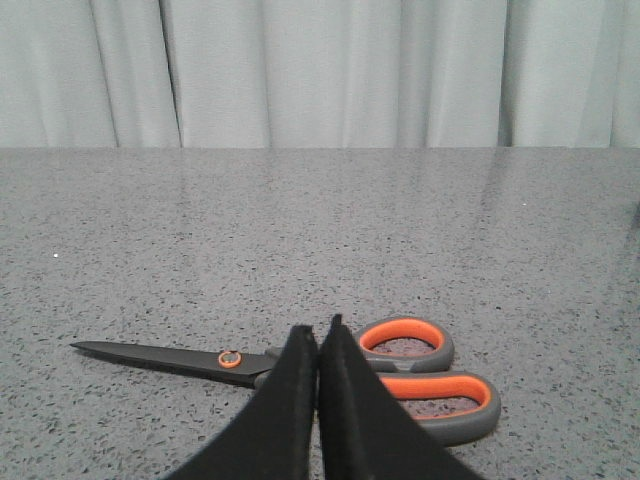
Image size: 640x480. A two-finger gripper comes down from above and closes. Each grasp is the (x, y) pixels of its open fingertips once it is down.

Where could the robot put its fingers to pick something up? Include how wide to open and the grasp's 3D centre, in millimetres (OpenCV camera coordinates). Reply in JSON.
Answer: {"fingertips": [[363, 374], [470, 358]], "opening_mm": 56, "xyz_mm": [48, 71, 241]}

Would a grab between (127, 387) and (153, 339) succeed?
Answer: Yes

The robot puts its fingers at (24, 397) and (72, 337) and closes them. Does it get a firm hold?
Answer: No

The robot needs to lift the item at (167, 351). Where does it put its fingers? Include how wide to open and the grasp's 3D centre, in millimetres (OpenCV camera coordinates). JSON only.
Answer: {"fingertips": [[169, 399], [192, 338]], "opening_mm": 42, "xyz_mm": [-66, 70, 236]}

